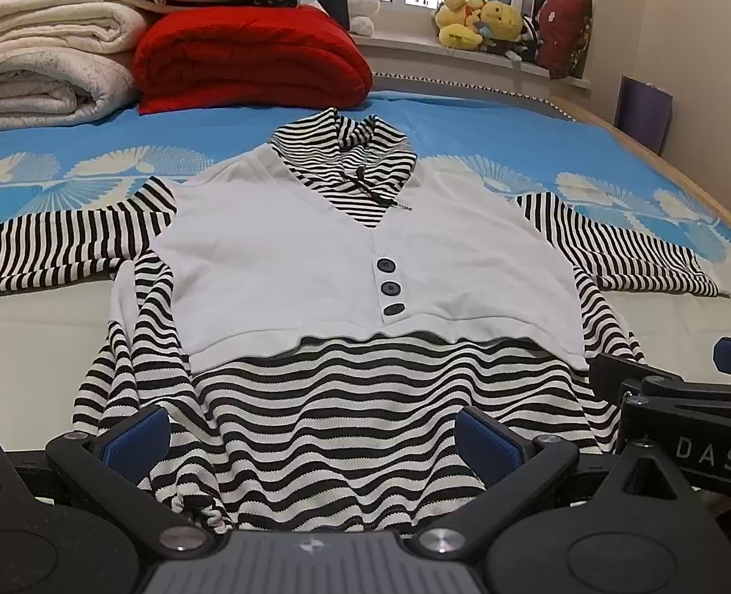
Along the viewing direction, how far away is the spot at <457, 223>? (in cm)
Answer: 56.5 centimetres
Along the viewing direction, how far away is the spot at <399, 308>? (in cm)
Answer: 40.4 centimetres
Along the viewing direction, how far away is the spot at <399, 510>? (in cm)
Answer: 24.9 centimetres
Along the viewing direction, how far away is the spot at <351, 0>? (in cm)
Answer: 128.1 centimetres
